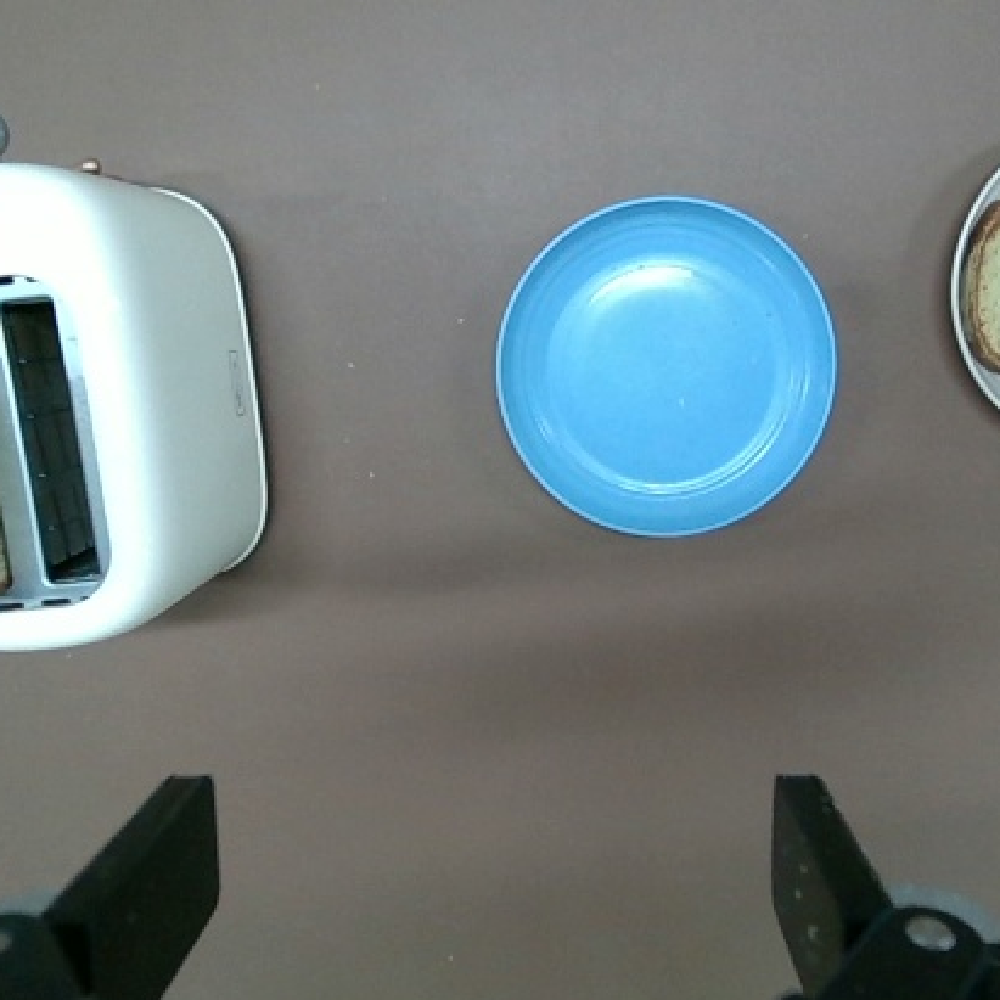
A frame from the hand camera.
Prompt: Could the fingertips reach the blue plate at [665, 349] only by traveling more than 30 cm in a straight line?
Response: Yes.

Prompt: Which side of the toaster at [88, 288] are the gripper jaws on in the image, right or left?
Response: right

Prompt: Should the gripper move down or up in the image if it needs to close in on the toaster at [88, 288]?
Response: up

